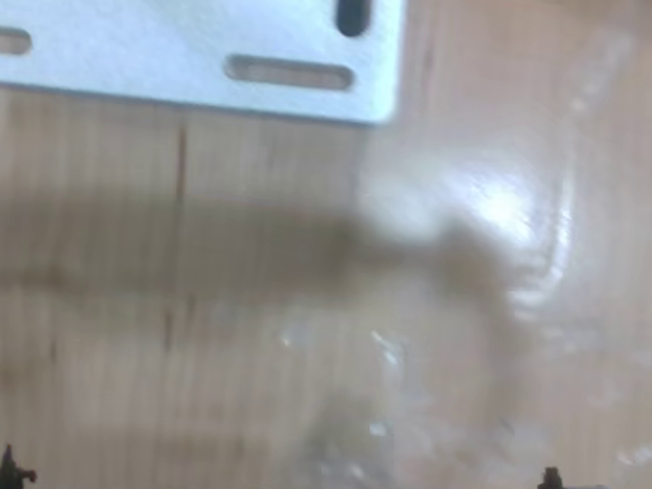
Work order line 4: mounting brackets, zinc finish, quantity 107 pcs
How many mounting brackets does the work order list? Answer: The work order lists 107 pcs.
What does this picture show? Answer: It shows a close, slightly blurry view of a slotted metal-looking plate on a glossy wooden-looking surface.
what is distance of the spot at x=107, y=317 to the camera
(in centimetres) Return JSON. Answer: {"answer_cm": 22.0}
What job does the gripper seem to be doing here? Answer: It's not clear, but it may be approaching or moving away from the slotted plate, as nothing is visibly held.
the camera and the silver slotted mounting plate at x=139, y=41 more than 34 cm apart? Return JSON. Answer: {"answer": false}
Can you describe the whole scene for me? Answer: A pale silver plate with rounded slots lies at the top left of a light wood-grain surface. A bright reflection and some shiny, smudged marks show on the right, and a soft shadow falls across the middle. Small dark tips poke in at the bottom corners, probably parts of the gripper.
